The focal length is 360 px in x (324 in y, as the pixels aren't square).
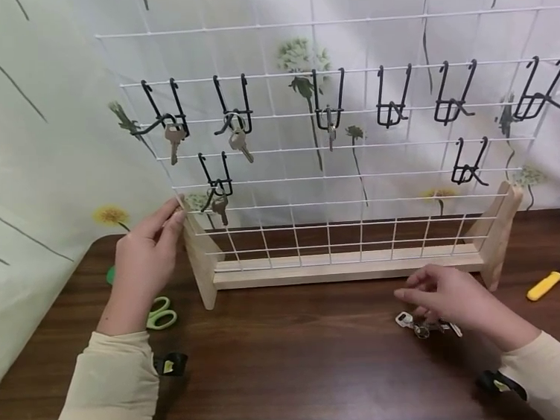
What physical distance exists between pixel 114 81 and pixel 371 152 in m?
0.382

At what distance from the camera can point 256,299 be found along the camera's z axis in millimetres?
583

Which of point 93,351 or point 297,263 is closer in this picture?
point 93,351

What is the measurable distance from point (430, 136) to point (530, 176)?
0.858ft

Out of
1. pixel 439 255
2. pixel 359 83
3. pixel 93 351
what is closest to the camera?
pixel 93 351

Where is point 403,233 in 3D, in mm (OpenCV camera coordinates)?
(227, 48, 638)

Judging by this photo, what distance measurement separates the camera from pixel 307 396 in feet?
1.487

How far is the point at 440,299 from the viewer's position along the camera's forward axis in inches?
16.66

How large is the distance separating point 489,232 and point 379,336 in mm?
245

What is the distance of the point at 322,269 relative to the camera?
0.577m

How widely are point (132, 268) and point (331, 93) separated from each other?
1.113ft

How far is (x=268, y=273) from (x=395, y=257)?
0.690 ft

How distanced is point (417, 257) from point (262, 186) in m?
0.298

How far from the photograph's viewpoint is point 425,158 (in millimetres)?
543

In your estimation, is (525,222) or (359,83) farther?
(525,222)

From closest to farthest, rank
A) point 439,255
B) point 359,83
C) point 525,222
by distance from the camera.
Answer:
point 359,83 → point 439,255 → point 525,222

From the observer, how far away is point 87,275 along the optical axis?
693 mm

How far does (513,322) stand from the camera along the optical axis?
0.366 metres

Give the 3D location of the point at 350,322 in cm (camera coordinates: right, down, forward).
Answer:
(10.5, 18.6, 52.3)

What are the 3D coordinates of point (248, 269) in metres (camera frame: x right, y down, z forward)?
(-0.050, 0.108, 0.594)

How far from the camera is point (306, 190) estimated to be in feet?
2.124

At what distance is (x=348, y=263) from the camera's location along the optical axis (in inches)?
22.57

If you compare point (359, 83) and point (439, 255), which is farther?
point (439, 255)
